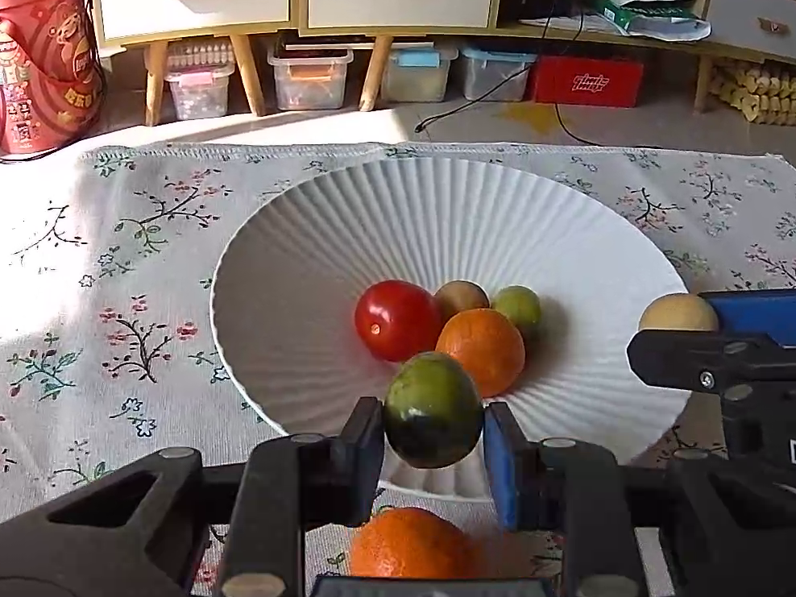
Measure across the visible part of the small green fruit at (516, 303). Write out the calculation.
True span ≈ 2.4 cm
Edges: (501, 289), (540, 325)
Span in pixels = √((540 - 501)² + (325 - 289)²) = 53 px
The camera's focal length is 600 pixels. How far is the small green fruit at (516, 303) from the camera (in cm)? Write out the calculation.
Depth = focal length · true span / span in pixels = 600 · 2.4 / 53 = 27.2 cm
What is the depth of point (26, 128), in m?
0.966
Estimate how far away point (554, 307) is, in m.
0.288
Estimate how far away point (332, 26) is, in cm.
105.9
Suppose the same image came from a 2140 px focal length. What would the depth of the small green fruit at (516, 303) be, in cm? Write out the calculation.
Depth = focal length · true span / span in pixels = 2140 · 2.4 / 53 = 96.9 cm
